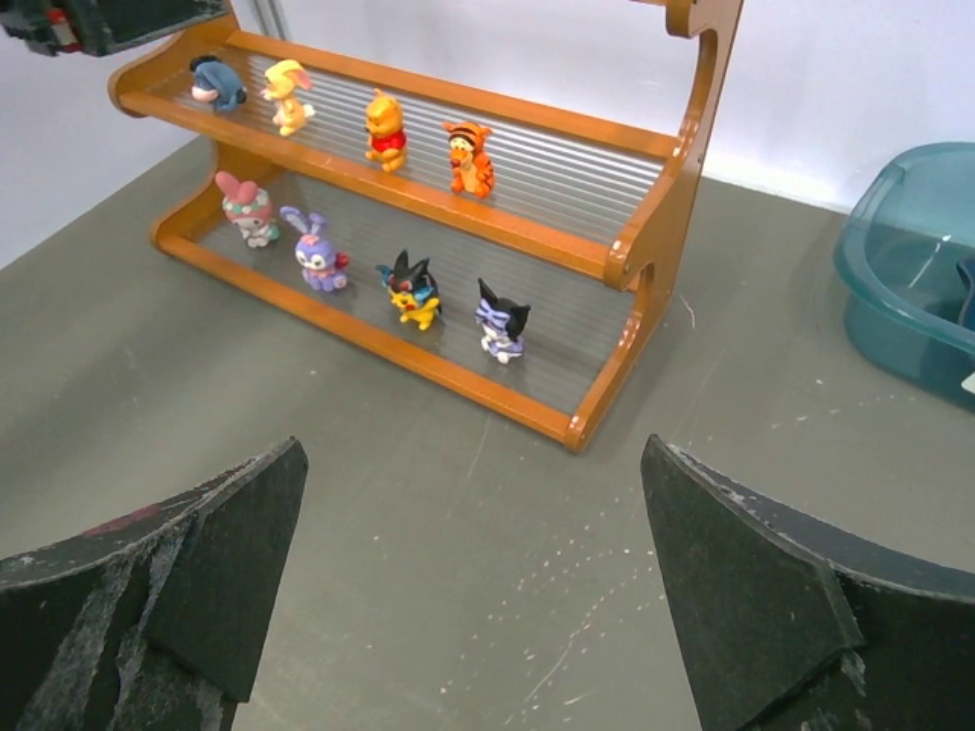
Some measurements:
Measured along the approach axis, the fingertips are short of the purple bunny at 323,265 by 13 inches.
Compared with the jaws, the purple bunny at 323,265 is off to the left.
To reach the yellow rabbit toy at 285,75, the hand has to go left.
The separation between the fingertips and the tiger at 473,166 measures 11 inches.
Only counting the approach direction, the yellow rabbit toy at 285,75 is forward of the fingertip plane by 15 inches.
